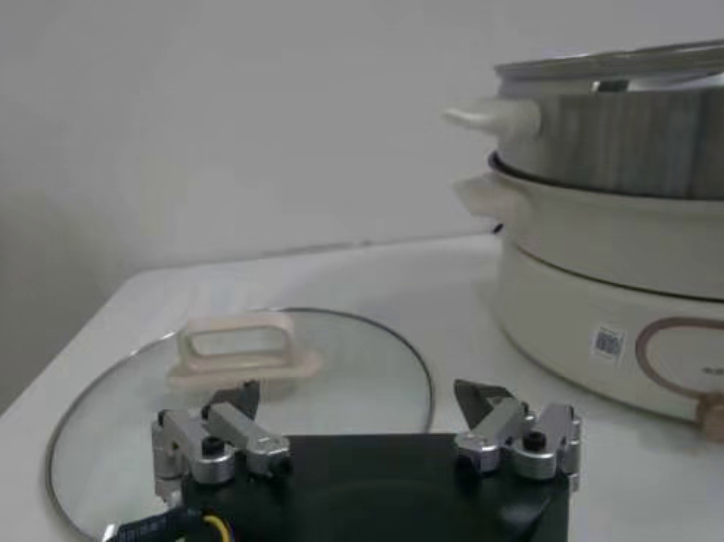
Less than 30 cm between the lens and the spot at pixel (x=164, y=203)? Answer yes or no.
no
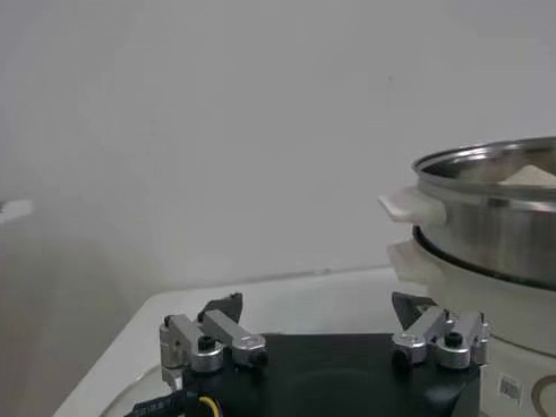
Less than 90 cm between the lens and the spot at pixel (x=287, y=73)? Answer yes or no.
yes
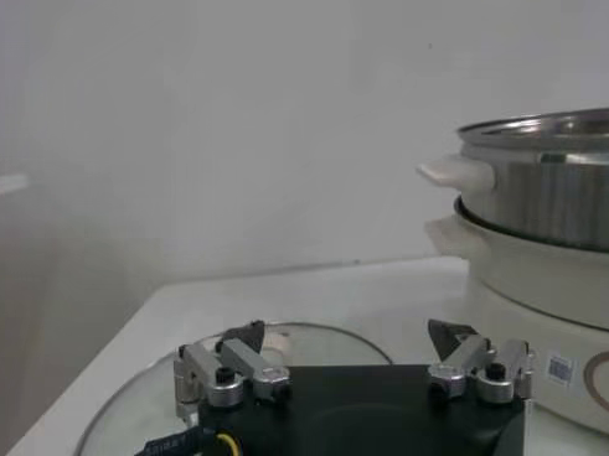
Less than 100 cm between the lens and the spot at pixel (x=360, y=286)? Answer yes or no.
yes
